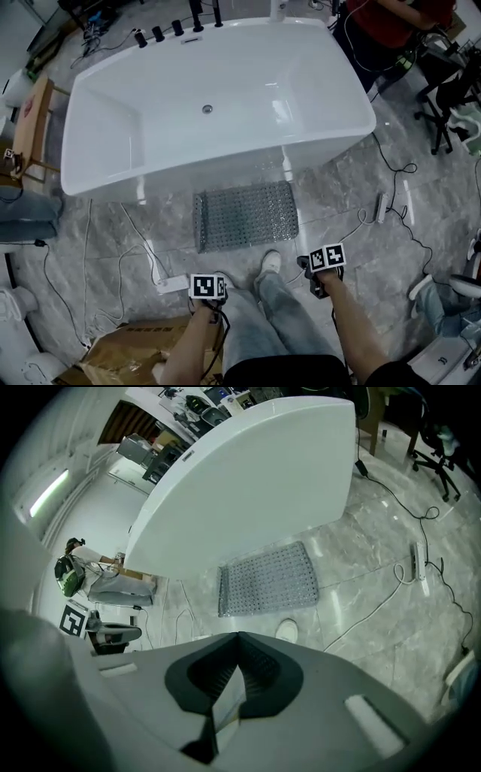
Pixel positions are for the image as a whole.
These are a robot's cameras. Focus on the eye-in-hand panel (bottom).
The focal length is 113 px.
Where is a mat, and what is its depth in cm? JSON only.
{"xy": [268, 578], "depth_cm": 64.4}
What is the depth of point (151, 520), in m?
0.36
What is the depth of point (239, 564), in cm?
76.5
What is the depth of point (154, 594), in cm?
141.7
